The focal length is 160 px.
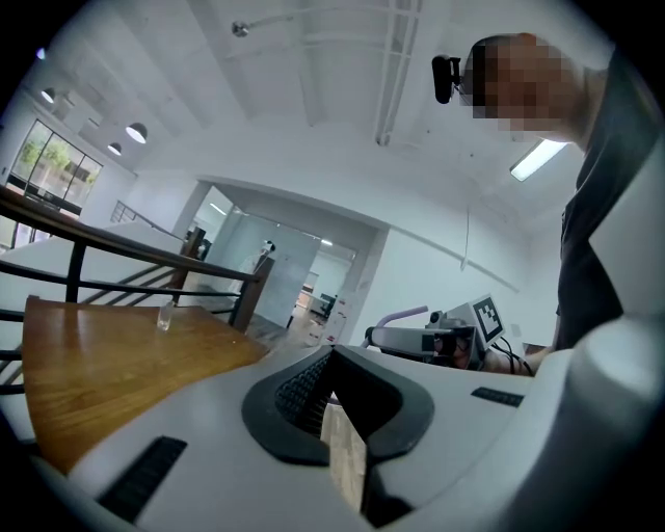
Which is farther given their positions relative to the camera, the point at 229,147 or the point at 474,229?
the point at 229,147

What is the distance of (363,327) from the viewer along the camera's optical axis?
163.9 cm

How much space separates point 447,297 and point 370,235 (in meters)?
2.478

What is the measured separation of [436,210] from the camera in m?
1.763

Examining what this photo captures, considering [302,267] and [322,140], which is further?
[302,267]

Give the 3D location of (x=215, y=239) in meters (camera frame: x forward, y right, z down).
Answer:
(3.616, -3.105, -0.743)

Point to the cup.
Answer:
[164, 316]

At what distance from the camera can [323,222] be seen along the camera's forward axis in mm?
3836

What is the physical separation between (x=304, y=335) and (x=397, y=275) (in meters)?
2.812

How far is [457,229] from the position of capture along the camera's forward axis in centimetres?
171.0

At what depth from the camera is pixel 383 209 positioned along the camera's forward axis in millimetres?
1786

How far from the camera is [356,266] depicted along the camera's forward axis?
3.676 m

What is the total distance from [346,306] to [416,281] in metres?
1.518

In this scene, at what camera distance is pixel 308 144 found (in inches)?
79.87

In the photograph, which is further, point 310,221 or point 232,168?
point 310,221

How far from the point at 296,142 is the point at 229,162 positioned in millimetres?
1209

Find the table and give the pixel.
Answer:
[105,364]

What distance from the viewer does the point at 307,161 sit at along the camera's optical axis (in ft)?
6.463

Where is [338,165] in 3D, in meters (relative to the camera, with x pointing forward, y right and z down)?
(1.928, 0.085, -1.388)
